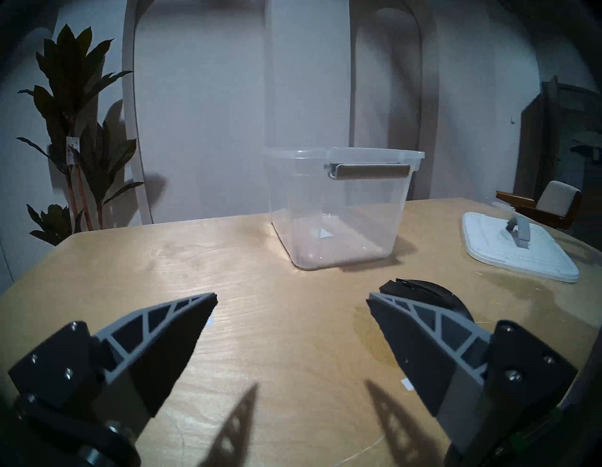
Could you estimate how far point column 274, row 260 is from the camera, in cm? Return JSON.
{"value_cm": 35.8}

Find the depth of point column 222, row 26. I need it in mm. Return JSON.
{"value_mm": 1157}

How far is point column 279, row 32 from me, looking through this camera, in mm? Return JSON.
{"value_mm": 1129}

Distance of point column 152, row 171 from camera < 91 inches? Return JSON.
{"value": true}

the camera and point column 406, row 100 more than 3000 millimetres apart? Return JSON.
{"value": false}

